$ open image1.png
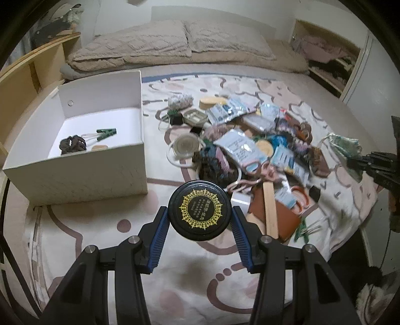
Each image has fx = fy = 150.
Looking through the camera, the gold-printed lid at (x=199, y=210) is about 0.110 meters away.
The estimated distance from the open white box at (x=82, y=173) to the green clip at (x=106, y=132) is 0.184 meters.
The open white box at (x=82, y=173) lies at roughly 0.157 meters from the camera.
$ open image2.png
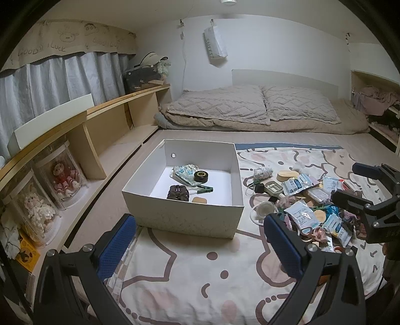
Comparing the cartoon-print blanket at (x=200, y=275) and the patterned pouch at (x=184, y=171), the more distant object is the patterned pouch.
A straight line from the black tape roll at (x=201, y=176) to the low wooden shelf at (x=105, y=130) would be 0.729 meters long.
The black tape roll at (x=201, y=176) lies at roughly 0.515 meters from the camera.
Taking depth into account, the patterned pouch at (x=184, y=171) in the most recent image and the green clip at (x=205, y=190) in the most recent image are 0.127 meters apart.
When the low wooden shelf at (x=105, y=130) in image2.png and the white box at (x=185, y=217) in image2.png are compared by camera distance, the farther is the low wooden shelf.
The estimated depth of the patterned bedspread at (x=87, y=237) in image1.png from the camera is 0.173 meters.
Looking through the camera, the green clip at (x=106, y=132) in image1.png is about 0.304 meters away.
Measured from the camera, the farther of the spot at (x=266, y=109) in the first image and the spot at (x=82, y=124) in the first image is the spot at (x=266, y=109) in the first image.
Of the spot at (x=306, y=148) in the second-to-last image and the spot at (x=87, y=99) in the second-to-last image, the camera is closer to the spot at (x=306, y=148) in the second-to-last image.
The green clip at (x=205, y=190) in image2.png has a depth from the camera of 0.474 meters.
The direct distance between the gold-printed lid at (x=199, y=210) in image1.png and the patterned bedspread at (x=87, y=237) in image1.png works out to 0.198 meters.
